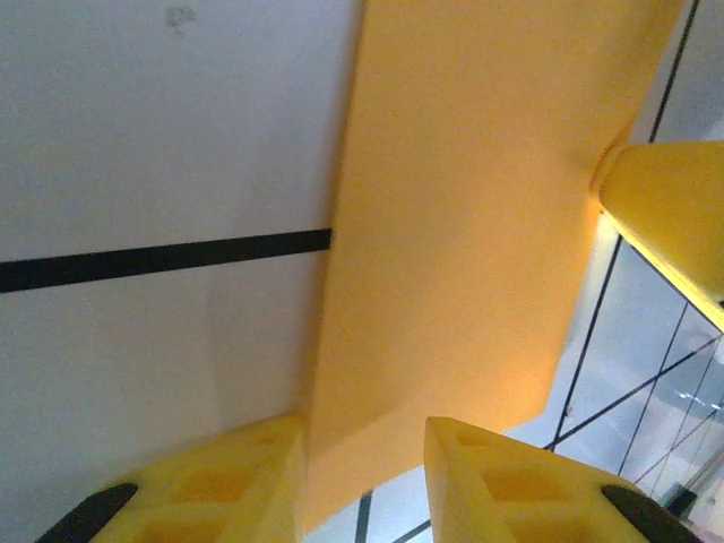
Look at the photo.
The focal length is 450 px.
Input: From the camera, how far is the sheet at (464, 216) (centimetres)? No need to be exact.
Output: about 10 cm
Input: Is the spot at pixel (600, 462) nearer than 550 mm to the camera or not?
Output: yes
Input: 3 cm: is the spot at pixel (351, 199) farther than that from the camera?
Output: yes
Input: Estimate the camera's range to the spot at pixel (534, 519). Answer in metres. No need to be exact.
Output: about 0.06 m
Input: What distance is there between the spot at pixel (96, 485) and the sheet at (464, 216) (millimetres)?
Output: about 84 mm
